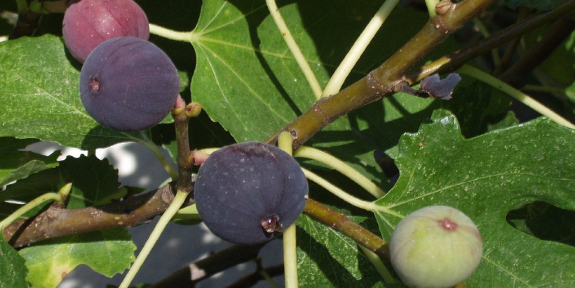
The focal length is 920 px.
**How far back from the lens is the pale green leaf stalk seen at x=347, y=195?**
Looks like 40.9 centimeters.

**Determine whether the fig seen at x=250, y=192 is wider than 2 centimeters. Yes or no?**
yes

**What's the z-distance of the fig seen at x=250, y=192 from the camera?**
Its depth is about 34.6 centimeters.

**how wide would u say the pale green leaf stalk seen at x=347, y=195 is**
That'd be about 0.3 centimeters.

**How far is the fig seen at x=250, y=192 away from the small twig seen at x=183, y=152?**
Roughly 3.9 centimeters in a straight line.

**The small twig seen at x=183, y=152 is how far from the camera?**
Roughly 36.8 centimeters.

